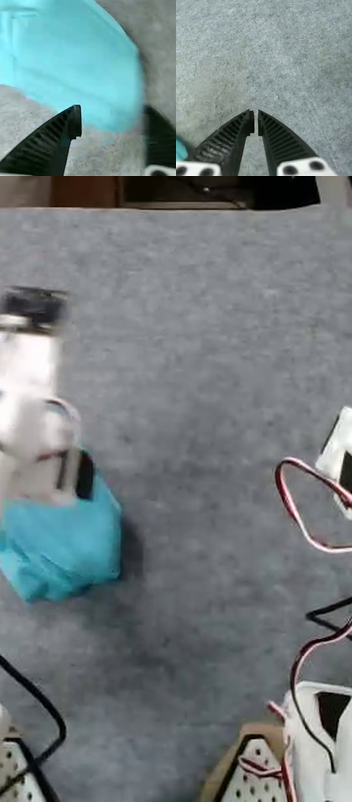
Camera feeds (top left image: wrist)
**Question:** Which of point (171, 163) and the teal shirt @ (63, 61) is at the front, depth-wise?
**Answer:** Point (171, 163).

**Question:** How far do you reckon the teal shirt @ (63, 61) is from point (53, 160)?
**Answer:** 15.1 cm.

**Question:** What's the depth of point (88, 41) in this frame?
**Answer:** 22.1 cm.

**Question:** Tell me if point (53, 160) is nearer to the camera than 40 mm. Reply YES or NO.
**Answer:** NO.

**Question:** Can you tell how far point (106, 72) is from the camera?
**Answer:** 23.6 cm.

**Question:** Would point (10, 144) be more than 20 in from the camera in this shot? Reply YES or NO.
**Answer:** NO.

